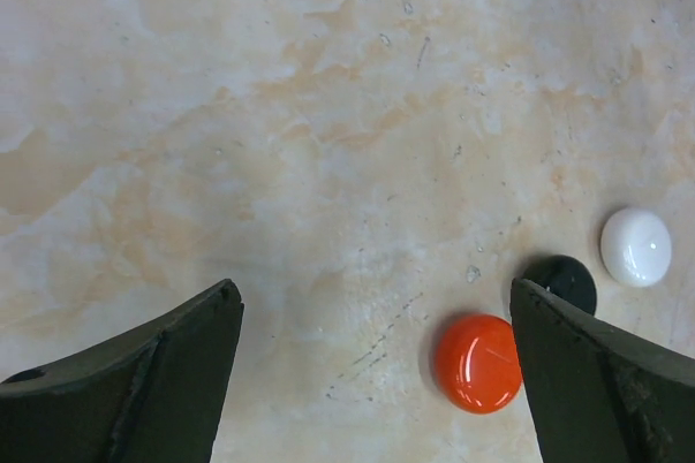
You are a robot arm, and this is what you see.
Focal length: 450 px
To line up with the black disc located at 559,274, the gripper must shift right.
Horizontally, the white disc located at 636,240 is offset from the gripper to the right.
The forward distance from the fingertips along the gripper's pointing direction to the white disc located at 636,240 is 3.5 in.
